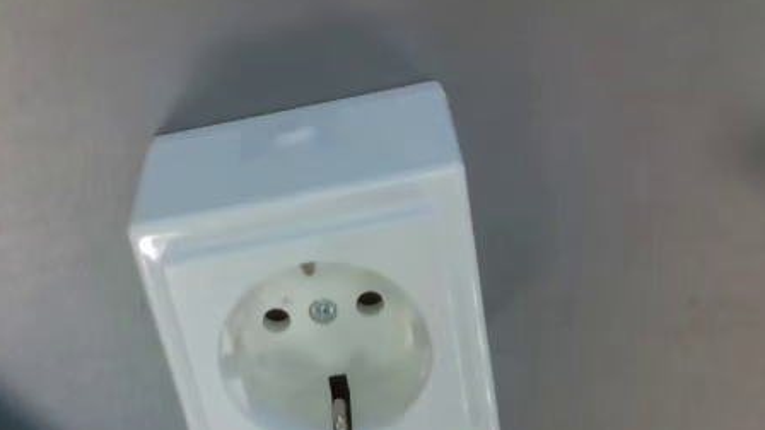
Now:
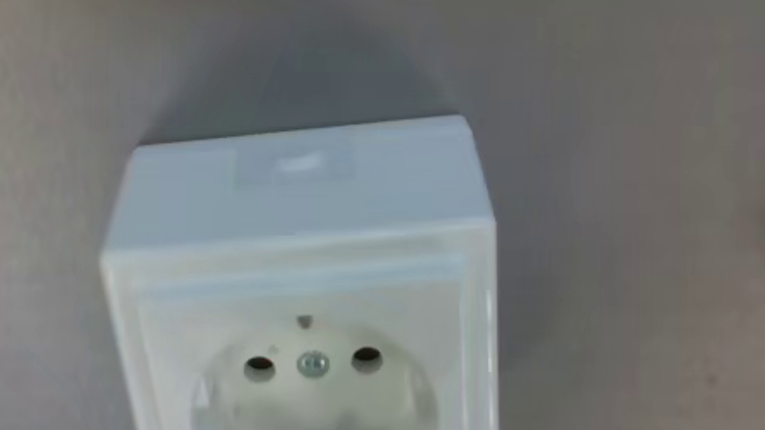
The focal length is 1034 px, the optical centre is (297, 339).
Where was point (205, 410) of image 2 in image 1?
[231, 356]
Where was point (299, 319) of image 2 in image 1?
[303, 267]
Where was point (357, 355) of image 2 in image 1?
[361, 300]
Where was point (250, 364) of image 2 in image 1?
[267, 316]
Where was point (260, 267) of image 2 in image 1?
[265, 225]
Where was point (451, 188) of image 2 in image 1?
[427, 144]
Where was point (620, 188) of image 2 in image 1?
[588, 135]
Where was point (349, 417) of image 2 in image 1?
[359, 356]
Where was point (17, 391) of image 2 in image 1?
[69, 367]
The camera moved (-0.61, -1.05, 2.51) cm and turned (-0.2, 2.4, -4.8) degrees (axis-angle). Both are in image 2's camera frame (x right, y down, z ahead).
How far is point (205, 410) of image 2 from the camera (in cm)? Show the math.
Match in image 1: (231, 356)
Lens distortion: small
With the camera's turn undone = (231, 356) rotated by (0.2, -2.4, 4.8) degrees = (186, 345)
Shift in y = 345 - 410 = -65 px
Pixels from centre = 345 - 339 = 6 px
Depth = (focal length * move down - pixels from centre * move ahead) / shift = (1034 * (-1.05) - 6 * 2.51) / (-65) = (-1085.7 - 15.06) / (-65) = -1100.76 / (-65) = 16.9 cm
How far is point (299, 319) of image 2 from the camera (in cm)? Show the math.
Match in image 1: (303, 267)
Lens distortion: small
With the camera's turn undone = (303, 267) rotated by (0.2, -2.4, 4.8) degrees = (266, 262)
Shift in y = 262 - 319 = -57 px
Pixels from centre = 262 - 339 = -77 px
Depth = (focal length * move down - pixels from centre * move ahead) / shift = (1034 * (-1.05) - (-77) * 2.51) / (-57) = (-1085.7 - (-193.27)) / (-57) = -892.43 / (-57) = 15.7 cm
